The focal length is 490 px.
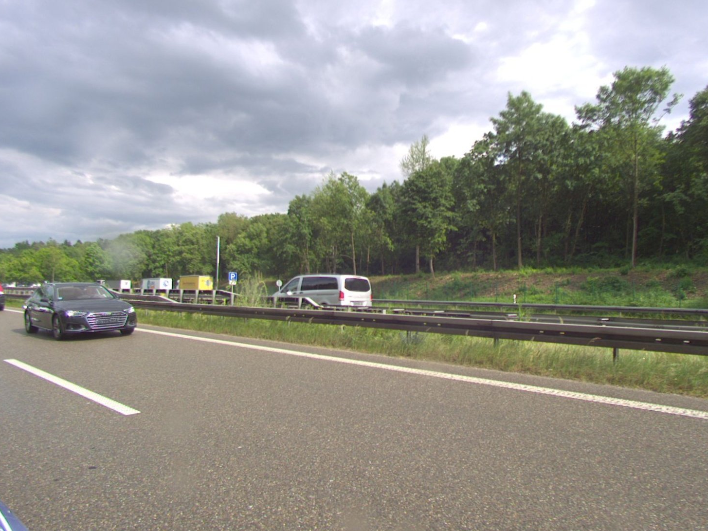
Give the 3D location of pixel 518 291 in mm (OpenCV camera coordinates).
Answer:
(13133, 1996, 37788)

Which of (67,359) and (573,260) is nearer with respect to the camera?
(67,359)

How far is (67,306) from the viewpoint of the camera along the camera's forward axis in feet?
44.1

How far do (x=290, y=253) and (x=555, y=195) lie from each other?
4196 cm

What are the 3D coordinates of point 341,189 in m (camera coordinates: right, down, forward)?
(-1.41, -9.25, 60.96)

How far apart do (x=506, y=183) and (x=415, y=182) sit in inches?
367

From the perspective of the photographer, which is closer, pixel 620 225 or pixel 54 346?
pixel 54 346

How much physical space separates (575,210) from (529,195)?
230 inches

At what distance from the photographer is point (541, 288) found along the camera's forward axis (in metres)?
37.0

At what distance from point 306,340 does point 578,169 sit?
4447 cm

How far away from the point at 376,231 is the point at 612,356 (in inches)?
2700

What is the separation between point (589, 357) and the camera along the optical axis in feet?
23.5

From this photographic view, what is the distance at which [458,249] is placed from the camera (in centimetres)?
6444

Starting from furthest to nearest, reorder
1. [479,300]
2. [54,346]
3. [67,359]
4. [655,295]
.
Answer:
[479,300] → [655,295] → [54,346] → [67,359]

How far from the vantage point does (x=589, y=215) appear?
2136 inches

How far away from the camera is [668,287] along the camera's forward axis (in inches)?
1184

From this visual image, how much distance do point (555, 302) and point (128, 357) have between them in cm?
2936

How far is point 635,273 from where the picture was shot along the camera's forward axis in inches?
1339

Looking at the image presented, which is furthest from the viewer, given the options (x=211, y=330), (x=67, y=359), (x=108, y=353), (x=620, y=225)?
(x=620, y=225)

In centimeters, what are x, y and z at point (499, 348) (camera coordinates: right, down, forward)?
(244, 134, 794)

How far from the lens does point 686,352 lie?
238 inches

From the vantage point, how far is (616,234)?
4955 cm

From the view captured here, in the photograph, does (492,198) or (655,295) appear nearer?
(655,295)
